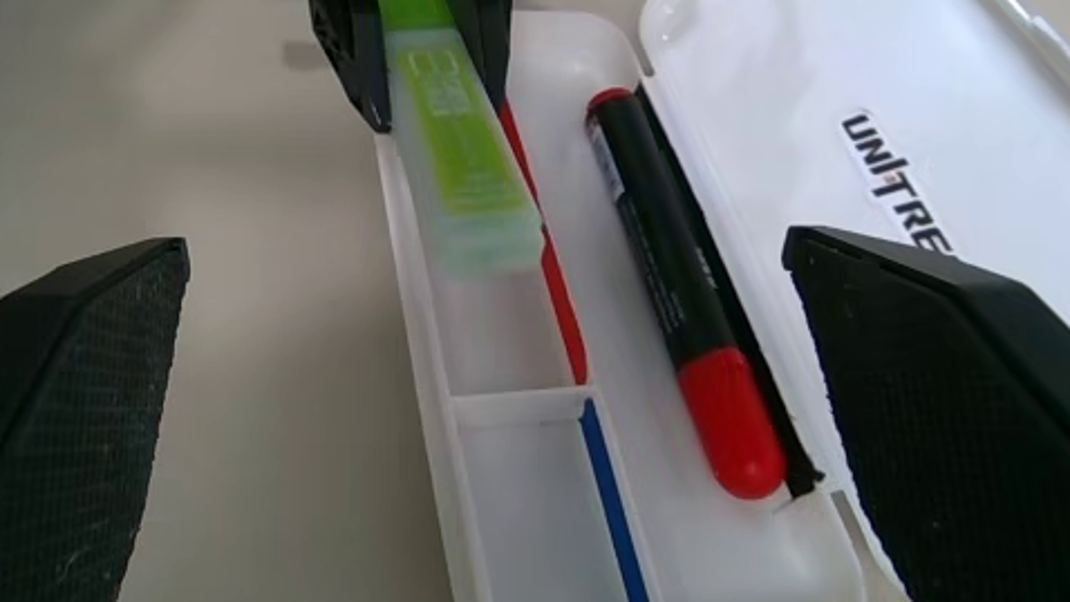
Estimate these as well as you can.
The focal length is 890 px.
Q: is the red marker at [683, 289] thinner than 2 in across
(yes/no)
A: yes
